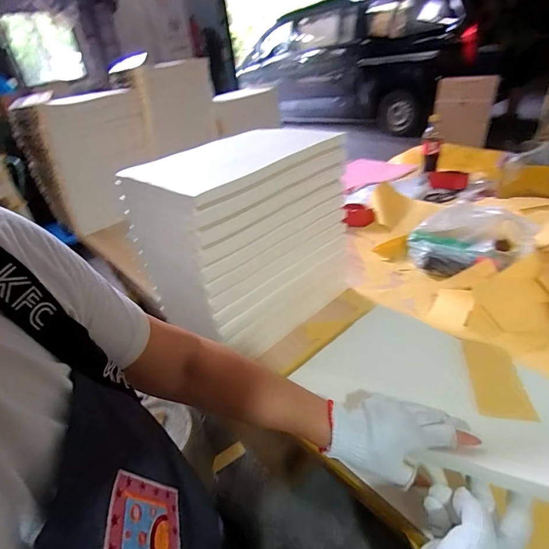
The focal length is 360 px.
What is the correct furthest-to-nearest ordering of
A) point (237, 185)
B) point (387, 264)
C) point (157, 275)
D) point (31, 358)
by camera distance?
point (387, 264) → point (157, 275) → point (237, 185) → point (31, 358)

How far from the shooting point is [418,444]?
40.5 centimetres

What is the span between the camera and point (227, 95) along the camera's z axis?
1943 mm

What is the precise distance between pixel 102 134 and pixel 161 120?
51.7 centimetres

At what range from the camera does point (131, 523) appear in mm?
260

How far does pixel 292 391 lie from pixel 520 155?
1.009 meters

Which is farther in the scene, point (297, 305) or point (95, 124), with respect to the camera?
point (95, 124)

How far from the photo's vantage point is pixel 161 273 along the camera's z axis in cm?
76.1

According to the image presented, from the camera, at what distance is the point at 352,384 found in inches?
22.34

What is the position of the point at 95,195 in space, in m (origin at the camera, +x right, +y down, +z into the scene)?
(-0.649, -0.287, 1.312)

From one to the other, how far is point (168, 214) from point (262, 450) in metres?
1.157

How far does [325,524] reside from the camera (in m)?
1.187

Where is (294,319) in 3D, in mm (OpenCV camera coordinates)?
(43, 99, 799)

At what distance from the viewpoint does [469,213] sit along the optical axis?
85.8 cm

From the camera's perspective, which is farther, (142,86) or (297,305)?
(142,86)

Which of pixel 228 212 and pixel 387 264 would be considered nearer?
pixel 228 212

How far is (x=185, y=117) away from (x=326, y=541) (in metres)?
1.902

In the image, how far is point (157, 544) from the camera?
27.2cm

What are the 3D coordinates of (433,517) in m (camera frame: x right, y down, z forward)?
(0.157, 0.241, 0.358)

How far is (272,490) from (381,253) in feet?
3.090

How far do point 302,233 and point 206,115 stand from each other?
55.58 inches

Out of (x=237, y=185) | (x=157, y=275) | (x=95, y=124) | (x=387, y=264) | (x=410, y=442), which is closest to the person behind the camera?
(x=410, y=442)

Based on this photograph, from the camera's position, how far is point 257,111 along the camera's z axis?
190.1 cm
